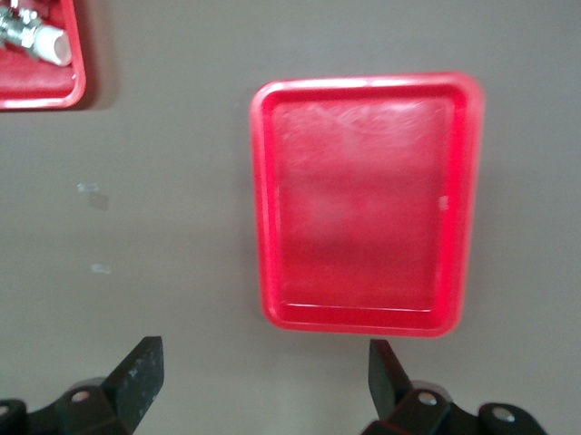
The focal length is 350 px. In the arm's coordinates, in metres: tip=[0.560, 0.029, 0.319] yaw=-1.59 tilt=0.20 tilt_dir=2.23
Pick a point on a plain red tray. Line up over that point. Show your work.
Plain red tray: pixel (366, 160)
Spot straight below the gripper: (320, 205)
Gap right in the picture ≈ 0.059 m
Gap up in the picture ≈ 0.060 m
Picture right, in the arm's axes = (cos(yaw), sin(yaw)) = (cos(-1.59), sin(-1.59)) = (-0.019, -1.000)
Picture up, in the arm's axes = (-sin(yaw), cos(yaw)) = (1.000, -0.019)
Move = gap right × picture right + gap up × picture up = 0.059 × (-0.019, -1.000) + 0.060 × (1.000, -0.019) = (0.059, -0.060) m
New position = tip + move = (0.560, 0.029) + (0.059, -0.060) = (0.619, -0.031) m
Length of the move = √(0.059² + (-0.060)²) = 0.084 m
Already lined up (within 0.02 m)? 0.084 ≥ 0.02, so no
